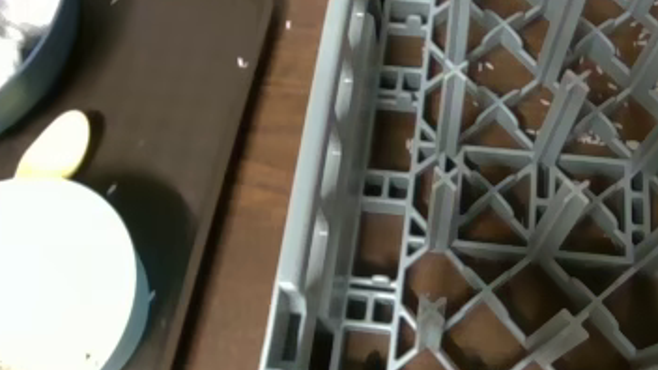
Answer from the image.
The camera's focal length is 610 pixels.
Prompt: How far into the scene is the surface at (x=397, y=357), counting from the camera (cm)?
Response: About 29.7 centimeters from the camera.

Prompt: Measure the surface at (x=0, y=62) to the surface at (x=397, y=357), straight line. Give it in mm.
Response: Close to 287 millimeters.

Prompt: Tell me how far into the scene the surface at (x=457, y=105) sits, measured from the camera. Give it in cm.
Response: It's roughly 27.9 centimeters from the lens.

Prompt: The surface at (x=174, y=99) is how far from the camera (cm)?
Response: That's 38.3 centimeters.

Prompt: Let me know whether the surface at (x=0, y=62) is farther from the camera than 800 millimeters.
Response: no

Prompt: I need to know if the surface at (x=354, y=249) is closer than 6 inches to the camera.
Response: no

